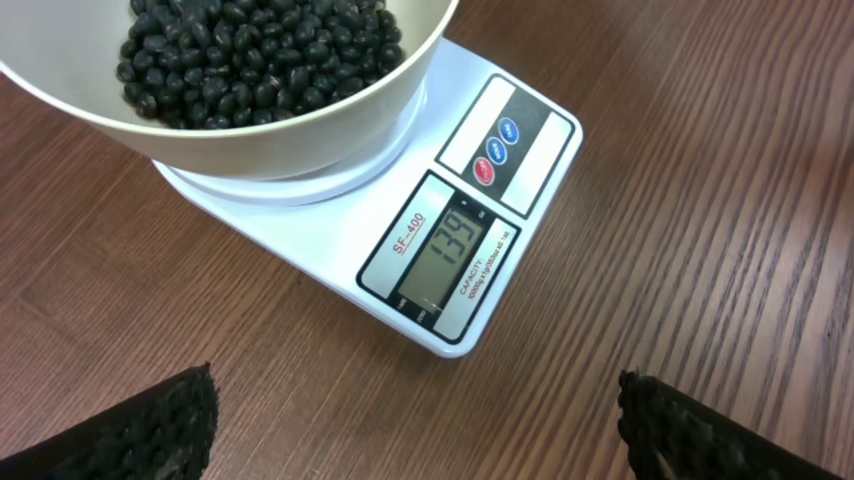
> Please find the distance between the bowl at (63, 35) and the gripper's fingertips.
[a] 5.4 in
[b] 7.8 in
b
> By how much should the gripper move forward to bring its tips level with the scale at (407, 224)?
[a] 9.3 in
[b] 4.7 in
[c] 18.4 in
b
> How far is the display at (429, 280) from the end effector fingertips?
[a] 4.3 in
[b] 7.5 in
a
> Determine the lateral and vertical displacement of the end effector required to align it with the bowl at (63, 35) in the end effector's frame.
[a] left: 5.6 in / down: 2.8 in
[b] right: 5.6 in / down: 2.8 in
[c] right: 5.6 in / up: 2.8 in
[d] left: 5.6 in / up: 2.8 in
d
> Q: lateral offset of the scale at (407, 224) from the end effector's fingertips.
Left: 0.4 in.
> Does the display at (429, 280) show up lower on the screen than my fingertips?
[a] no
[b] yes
a
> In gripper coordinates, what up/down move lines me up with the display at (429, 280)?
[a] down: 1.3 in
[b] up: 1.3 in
a
